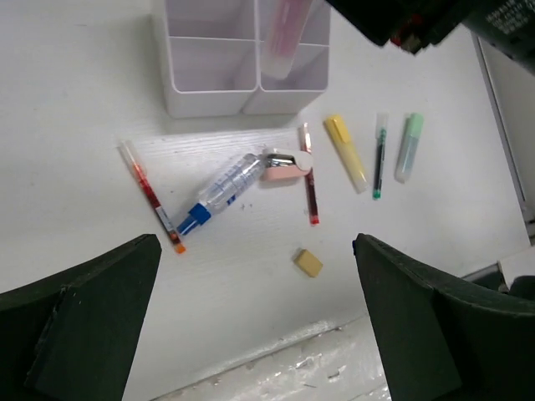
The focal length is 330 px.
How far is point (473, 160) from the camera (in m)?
0.596
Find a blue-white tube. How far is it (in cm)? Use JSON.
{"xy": [224, 188], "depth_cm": 37.7}
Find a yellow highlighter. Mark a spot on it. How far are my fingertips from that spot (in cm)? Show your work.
Where the fingertips would meet: pixel (256, 240), depth ≈ 14.9 cm
Yellow highlighter: pixel (346, 153), depth ≈ 47.5 cm
Forward = object depth - fingertip depth = 47.5 - 14.9 = 32.6 cm
Right of the fingertips ≈ 11.7 cm
Down from the fingertips ≈ -9.2 cm
Distance = √(forward² + right² + down²) = √(32.6² + 11.7² + (-9.2)²) = 35.8 cm
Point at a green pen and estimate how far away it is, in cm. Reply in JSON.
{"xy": [379, 156], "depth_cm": 50.7}
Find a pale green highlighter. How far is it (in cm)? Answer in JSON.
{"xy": [408, 147], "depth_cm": 52.3}
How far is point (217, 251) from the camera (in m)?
0.391
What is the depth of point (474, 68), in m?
0.640
